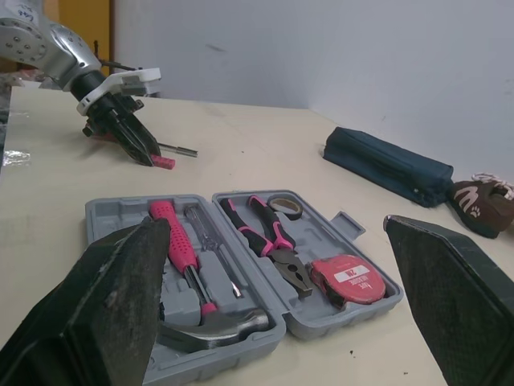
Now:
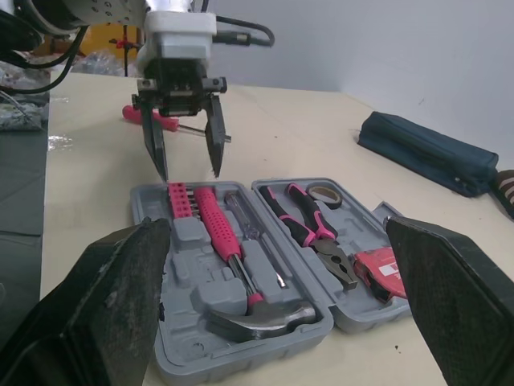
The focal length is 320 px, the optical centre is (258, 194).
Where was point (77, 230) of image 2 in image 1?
[27, 246]
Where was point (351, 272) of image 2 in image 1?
[307, 279]
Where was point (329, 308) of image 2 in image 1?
[283, 315]
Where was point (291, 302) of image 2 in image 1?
[245, 311]
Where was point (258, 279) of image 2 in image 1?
[212, 289]
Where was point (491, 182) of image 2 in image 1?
[447, 193]
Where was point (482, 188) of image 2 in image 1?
[438, 198]
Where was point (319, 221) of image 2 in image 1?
[277, 232]
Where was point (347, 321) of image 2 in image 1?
[300, 327]
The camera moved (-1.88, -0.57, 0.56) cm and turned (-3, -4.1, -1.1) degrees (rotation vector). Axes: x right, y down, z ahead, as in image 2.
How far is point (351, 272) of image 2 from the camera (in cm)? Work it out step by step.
In image 1: (307, 279)
Lens distortion: small
Without the rotation = (307, 279) rotated by (3, 4.1, 1.1) degrees = (328, 263)
Parallax in x = 328 - 351 = -23 px
Pixels from centre = 328 - 258 = 70 px
Depth = (focal length * move right - pixels from centre * move ahead) / parallax = (320 * (-1.88) - 70 * 0.56) / (-23) = (-601.6 - 39.2) / (-23) = -640.8 / (-23) = 27.9 cm
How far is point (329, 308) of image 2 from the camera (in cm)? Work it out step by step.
In image 1: (283, 315)
Lens distortion: small
Without the rotation = (283, 315) rotated by (3, 4.1, 1.1) degrees = (303, 298)
Parallax in x = 303 - 329 = -26 px
Pixels from centre = 303 - 258 = 45 px
Depth = (focal length * move right - pixels from centre * move ahead) / parallax = (320 * (-1.88) - 45 * 0.56) / (-26) = (-601.6 - 25.2) / (-26) = -626.8 / (-26) = 24.1 cm
